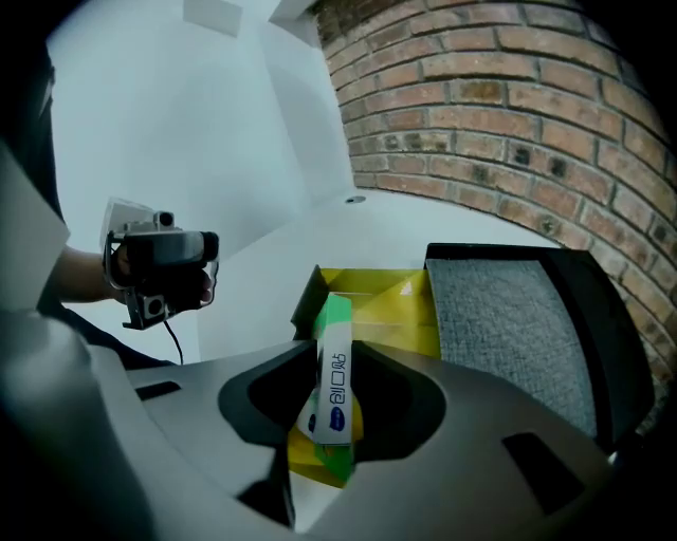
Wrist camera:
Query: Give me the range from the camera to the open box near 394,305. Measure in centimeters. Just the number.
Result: 18.7
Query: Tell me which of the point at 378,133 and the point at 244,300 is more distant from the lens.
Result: point at 378,133
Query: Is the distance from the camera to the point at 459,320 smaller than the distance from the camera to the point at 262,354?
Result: no
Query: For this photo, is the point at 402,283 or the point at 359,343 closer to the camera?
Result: point at 359,343
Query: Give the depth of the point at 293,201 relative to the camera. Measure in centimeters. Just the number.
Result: 50.1
